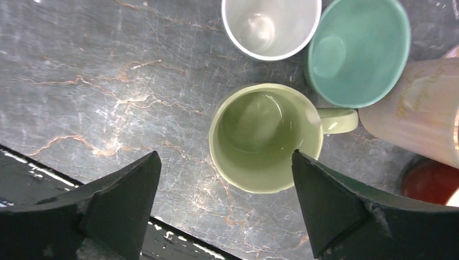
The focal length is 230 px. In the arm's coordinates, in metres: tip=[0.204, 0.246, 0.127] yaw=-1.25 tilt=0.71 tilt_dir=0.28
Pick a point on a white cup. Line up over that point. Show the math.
White cup: at (270, 25)
Where the gripper would land: (224, 133)
Gap right in the picture ≈ 0.048 m
Gap up in the picture ≈ 0.106 m
Picture right, in the arm's axes = (cos(yaw), sin(yaw)) = (cos(-1.25), sin(-1.25)) = (0.315, -0.949)
Picture up, in the arm's axes = (-sin(yaw), cos(yaw)) = (0.949, 0.315)
Move = gap right × picture right + gap up × picture up = 0.048 × (0.315, -0.949) + 0.106 × (0.949, 0.315) = (0.116, -0.012) m
New position = tip + move = (0.204, 0.246) + (0.116, -0.012) = (0.320, 0.234) m
Distance to move = √(0.116² + (-0.012)²) = 0.117 m
Lined up before moving (within 0.02 m)? 0.117 ≥ 0.02, so no
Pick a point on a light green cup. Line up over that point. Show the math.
Light green cup: at (268, 122)
Where the gripper would land: (224, 133)
Gap right in the picture ≈ 0.050 m
Gap up in the picture ≈ 0.007 m
Picture right, in the arm's axes = (cos(yaw), sin(yaw)) = (cos(-1.25), sin(-1.25)) = (0.315, -0.949)
Picture up, in the arm's axes = (-sin(yaw), cos(yaw)) = (0.949, 0.315)
Move = gap right × picture right + gap up × picture up = 0.050 × (0.315, -0.949) + 0.007 × (0.949, 0.315) = (0.022, -0.045) m
New position = tip + move = (0.204, 0.246) + (0.022, -0.045) = (0.226, 0.201) m
Distance to move = √(0.022² + (-0.045)²) = 0.050 m
Lined up before moving (within 0.02 m)? 0.050 ≥ 0.02, so no
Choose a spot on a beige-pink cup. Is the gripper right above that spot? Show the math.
Beige-pink cup: at (412, 119)
Where the gripper would land: (224, 133)
Gap right in the picture ≈ 0.149 m
Gap up in the picture ≈ 0.019 m
Picture right, in the arm's axes = (cos(yaw), sin(yaw)) = (cos(-1.25), sin(-1.25)) = (0.315, -0.949)
Picture up, in the arm's axes = (-sin(yaw), cos(yaw)) = (0.949, 0.315)
Move = gap right × picture right + gap up × picture up = 0.149 × (0.315, -0.949) + 0.019 × (0.949, 0.315) = (0.065, -0.135) m
New position = tip + move = (0.204, 0.246) + (0.065, -0.135) = (0.269, 0.111) m
Distance to move = √(0.065² + (-0.135)²) = 0.150 m
Lined up (within 0.02 m)? 0.150 ≥ 0.02, so no
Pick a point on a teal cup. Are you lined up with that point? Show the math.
Teal cup: at (358, 51)
Where the gripper would land: (224, 133)
Gap right in the picture ≈ 0.136 m
Gap up in the picture ≈ 0.080 m
Picture right, in the arm's axes = (cos(yaw), sin(yaw)) = (cos(-1.25), sin(-1.25)) = (0.315, -0.949)
Picture up, in the arm's axes = (-sin(yaw), cos(yaw)) = (0.949, 0.315)
Move = gap right × picture right + gap up × picture up = 0.136 × (0.315, -0.949) + 0.080 × (0.949, 0.315) = (0.119, -0.104) m
New position = tip + move = (0.204, 0.246) + (0.119, -0.104) = (0.323, 0.142) m
Distance to move = √(0.119² + (-0.104)²) = 0.158 m
Lined up (within 0.02 m)? 0.158 ≥ 0.02, so no
